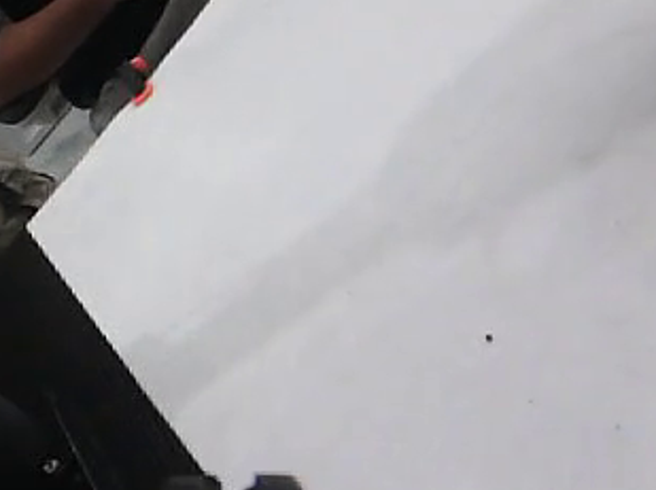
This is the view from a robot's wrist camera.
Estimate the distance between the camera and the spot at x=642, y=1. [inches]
Roughly 17.5in
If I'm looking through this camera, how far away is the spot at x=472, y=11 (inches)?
Roughly 20.5in
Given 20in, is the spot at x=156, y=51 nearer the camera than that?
No
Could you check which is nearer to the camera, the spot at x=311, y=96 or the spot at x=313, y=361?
The spot at x=313, y=361
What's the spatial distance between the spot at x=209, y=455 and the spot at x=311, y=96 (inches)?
Roughly 8.5in
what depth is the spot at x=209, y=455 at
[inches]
Roughly 17.9in
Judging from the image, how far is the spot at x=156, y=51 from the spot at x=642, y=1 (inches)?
Roughly 28.1in
